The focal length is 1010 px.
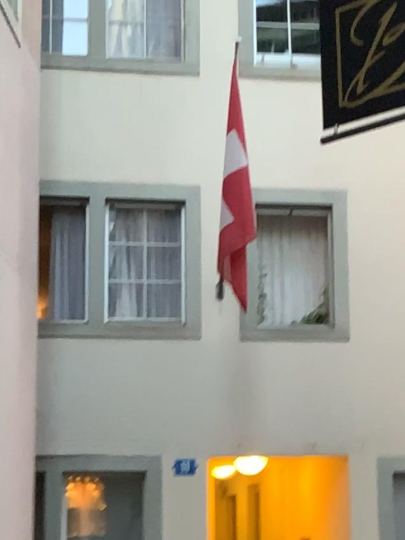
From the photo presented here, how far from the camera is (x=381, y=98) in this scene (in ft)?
11.5

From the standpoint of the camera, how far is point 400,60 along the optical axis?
3505 millimetres

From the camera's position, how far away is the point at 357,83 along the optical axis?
3593mm

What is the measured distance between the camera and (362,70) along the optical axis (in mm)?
3602
